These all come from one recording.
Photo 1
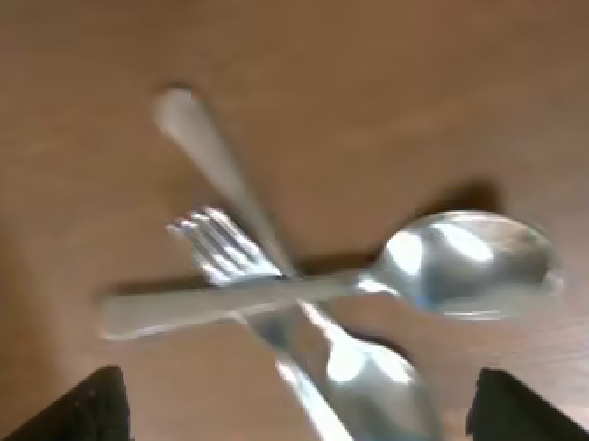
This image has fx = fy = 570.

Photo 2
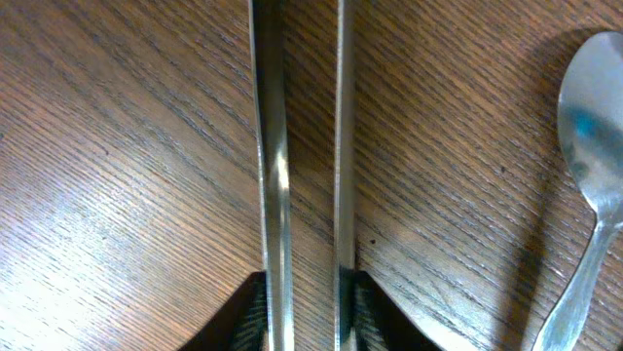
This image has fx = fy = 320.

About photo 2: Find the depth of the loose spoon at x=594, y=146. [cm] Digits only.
7.8
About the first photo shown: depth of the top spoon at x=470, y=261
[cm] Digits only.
22.7
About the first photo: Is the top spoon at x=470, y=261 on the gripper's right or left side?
right
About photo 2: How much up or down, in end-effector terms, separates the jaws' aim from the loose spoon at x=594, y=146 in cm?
up by 4.5
